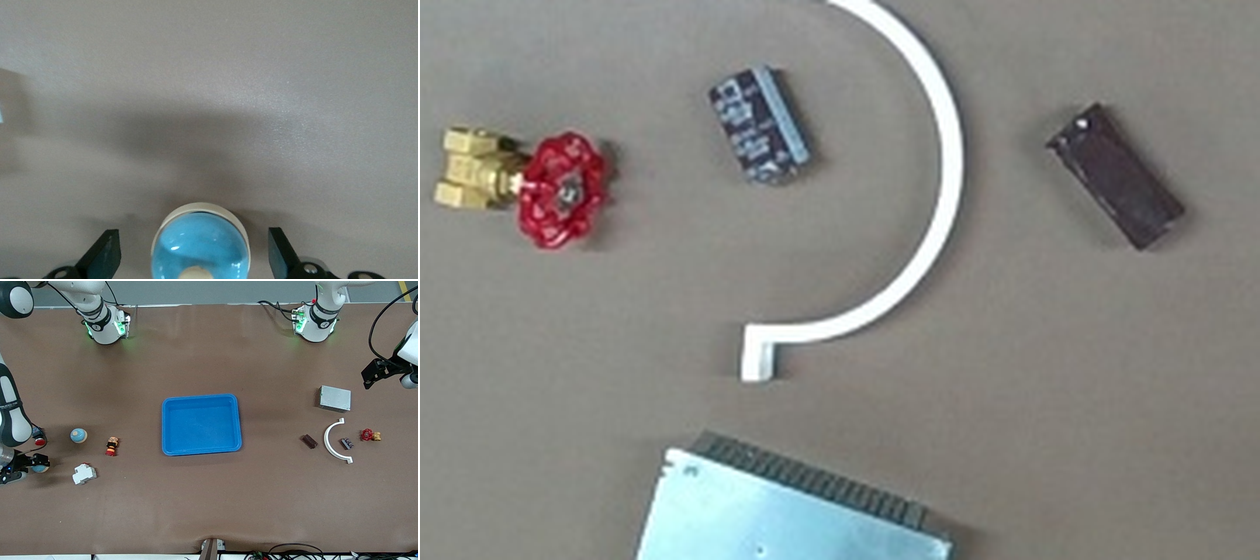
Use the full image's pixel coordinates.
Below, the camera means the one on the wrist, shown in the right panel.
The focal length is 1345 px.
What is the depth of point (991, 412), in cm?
60.5
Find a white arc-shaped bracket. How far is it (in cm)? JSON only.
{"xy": [950, 158], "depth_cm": 57.9}
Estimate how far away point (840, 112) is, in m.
0.603
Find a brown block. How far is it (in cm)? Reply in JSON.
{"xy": [1112, 181], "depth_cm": 57.0}
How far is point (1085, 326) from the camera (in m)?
0.599
